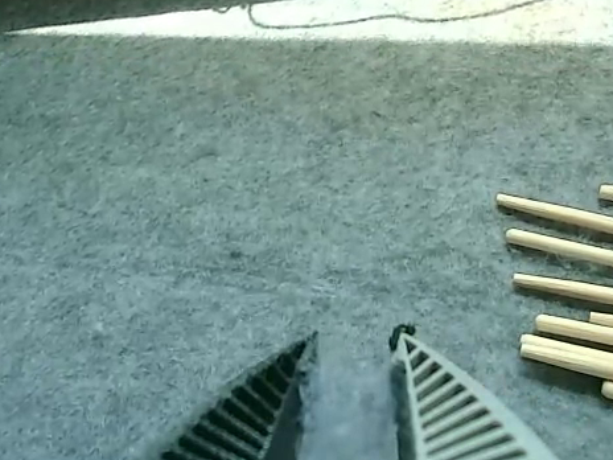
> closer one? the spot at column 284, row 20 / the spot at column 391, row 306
spot at column 391, row 306
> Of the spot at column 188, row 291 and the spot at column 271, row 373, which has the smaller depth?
spot at column 271, row 373
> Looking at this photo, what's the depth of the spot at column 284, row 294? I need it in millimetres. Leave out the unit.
233
